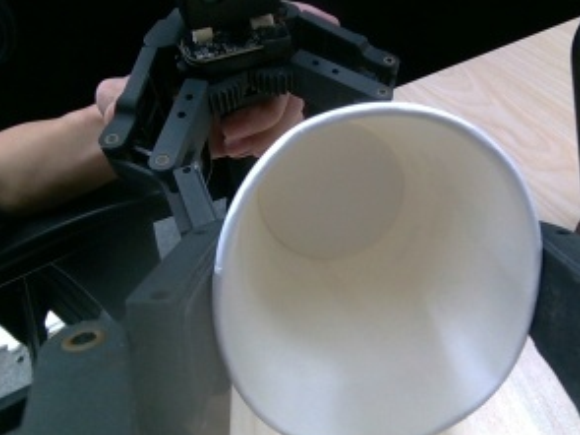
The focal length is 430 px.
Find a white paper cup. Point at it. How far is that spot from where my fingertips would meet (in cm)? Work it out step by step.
Where the fingertips would meet: pixel (373, 244), depth ≈ 11.2 cm
White paper cup: pixel (376, 278), depth ≈ 13.7 cm
Forward = object depth - fingertip depth = 13.7 - 11.2 = 2.5 cm
Right of the fingertips ≈ 0.3 cm
Down from the fingertips ≈ 1.2 cm
Distance = sqrt(forward^2 + right^2 + down^2) = sqrt(2.5^2 + 0.3^2 + 1.2^2) = 2.8 cm
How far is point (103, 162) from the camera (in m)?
0.358
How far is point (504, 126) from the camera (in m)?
0.358
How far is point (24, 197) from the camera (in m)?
0.371
